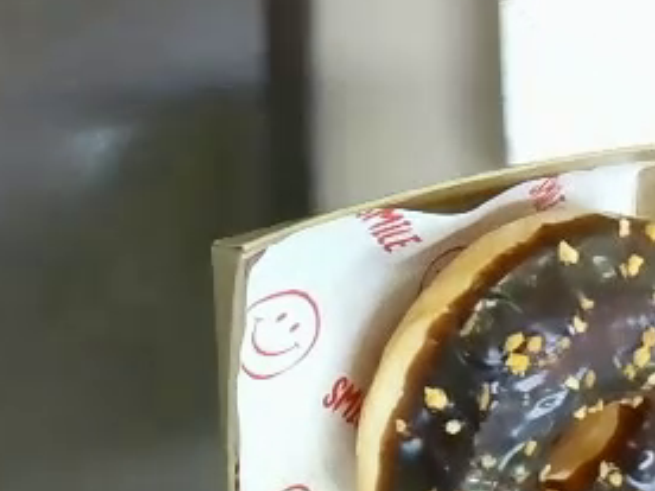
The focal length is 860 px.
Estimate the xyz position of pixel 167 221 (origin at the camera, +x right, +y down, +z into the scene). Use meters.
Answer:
(-0.066, -0.010, 0.353)

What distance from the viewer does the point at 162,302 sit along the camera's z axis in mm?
358

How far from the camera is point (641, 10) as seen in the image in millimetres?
383

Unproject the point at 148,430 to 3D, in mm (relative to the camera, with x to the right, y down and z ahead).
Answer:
(-78, 81, 366)

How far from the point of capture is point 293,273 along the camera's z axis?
5.66 inches

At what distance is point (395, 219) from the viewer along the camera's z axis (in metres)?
0.151

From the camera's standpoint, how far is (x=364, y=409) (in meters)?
0.158

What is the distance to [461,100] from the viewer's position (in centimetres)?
37.4

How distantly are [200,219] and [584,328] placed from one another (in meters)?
0.226

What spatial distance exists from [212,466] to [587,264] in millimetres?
258

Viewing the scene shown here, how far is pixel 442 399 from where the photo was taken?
0.152 metres

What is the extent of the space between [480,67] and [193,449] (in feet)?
0.696

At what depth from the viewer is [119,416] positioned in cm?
36.2

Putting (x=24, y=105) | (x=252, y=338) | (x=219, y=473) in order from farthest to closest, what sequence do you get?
(x=219, y=473) → (x=24, y=105) → (x=252, y=338)

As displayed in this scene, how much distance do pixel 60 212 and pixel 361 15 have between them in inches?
5.93

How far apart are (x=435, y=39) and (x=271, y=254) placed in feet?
0.821

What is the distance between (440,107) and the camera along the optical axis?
1.220 feet

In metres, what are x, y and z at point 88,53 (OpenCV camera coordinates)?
(-0.095, -0.079, 0.335)

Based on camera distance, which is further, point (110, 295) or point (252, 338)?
point (110, 295)

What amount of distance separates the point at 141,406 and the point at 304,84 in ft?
0.509

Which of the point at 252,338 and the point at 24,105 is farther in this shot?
the point at 24,105

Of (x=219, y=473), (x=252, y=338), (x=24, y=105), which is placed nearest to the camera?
(x=252, y=338)

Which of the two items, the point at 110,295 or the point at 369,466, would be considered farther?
the point at 110,295
